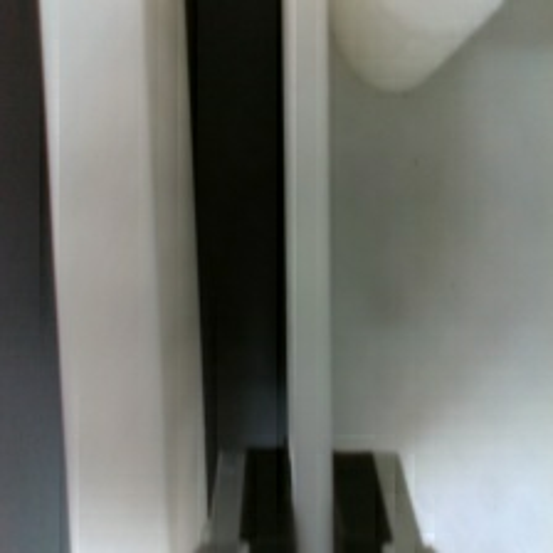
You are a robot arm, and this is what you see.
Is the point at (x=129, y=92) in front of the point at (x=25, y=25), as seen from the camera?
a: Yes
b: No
a
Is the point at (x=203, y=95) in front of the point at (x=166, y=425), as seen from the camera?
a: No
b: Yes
a
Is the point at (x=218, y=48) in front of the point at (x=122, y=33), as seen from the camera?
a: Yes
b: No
b
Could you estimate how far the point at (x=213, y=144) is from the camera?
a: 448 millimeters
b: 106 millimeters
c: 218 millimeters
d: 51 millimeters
b
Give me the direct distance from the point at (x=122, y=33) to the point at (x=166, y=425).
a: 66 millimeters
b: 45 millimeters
b
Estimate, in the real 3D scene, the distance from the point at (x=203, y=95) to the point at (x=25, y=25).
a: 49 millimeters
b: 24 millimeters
a
